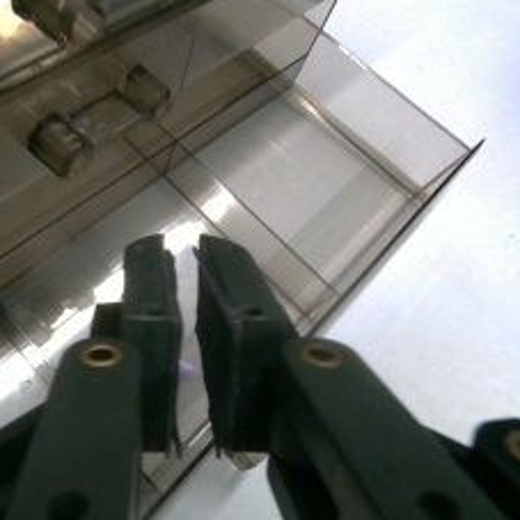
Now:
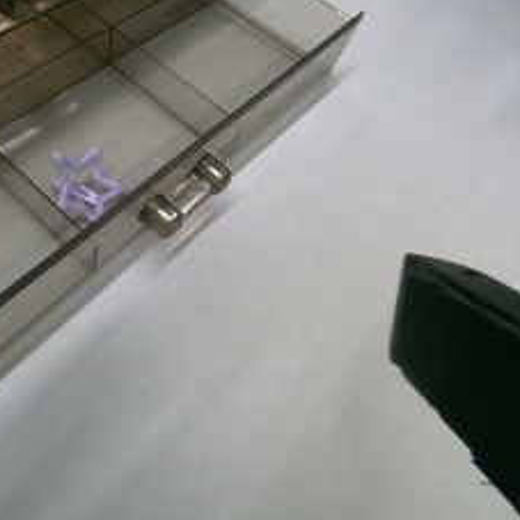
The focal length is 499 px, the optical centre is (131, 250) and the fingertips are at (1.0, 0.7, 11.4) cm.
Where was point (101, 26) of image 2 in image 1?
[165, 140]
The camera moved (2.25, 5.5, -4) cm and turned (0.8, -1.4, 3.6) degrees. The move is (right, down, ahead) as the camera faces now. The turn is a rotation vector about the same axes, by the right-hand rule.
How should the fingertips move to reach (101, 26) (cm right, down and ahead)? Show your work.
Same point in image 1: (165, 140)
Lens distortion: small
With the camera's turn undone = (165, 140) rotated by (-0.8, 1.4, -3.6) degrees = (170, 145)
Parallax in y = 145 − 26 = 119 px
Pixels from centre = 145 − 250 = -105 px
Depth = (focal length × move down − pixels from centre × move ahead) / parallax = (499 × 5.5 − (-105) × (-4)) / 119 = (2744.5 − 420) / 119 = 2324.5 / 119 = 19.5 cm
Right of the camera = (x − centre x) × depth / focal length = (101 − 131) × 19.5 / 499 = -1.2 cm
Down from the camera = (y − centre y) × depth / focal length = (26 − 250) × 19.5 / 499 = -8.8 cm
Offset = (right, down, depth) − fingertips = (-1.2, -8.8, 19.5) − (1.0, 0.7, 11.4) = (-2.2, -9.5, 8.1) cm
Would closing now pinch that exact spot? no
